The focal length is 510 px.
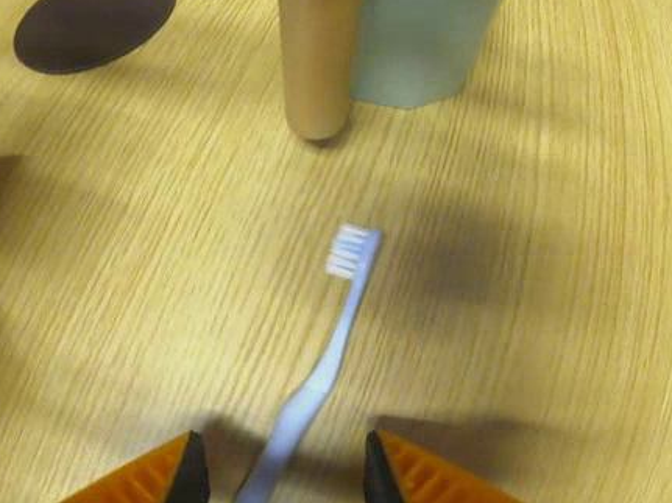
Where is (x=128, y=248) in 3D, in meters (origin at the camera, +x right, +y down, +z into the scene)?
(-0.086, -0.001, 0.196)

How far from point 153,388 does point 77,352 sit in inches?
1.48

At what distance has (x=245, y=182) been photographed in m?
0.21

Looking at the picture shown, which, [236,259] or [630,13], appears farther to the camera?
[630,13]

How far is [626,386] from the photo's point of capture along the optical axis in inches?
7.39

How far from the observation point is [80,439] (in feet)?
0.56

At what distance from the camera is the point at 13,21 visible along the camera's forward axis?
235 millimetres

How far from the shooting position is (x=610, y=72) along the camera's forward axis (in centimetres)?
23.5

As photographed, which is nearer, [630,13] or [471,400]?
[471,400]

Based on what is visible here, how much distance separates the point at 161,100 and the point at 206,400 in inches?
6.19

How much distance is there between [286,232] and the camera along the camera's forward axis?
200 millimetres

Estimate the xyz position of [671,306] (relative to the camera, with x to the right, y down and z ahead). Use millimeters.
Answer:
(161, 31, 198)

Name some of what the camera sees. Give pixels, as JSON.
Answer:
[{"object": "toothbrush", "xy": [290, 421]}, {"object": "wooden handle", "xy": [318, 31]}, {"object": "coaster", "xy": [94, 17]}]

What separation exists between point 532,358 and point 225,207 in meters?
0.15

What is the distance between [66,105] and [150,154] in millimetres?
63

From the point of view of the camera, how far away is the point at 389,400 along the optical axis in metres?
0.18

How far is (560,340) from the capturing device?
0.19 meters
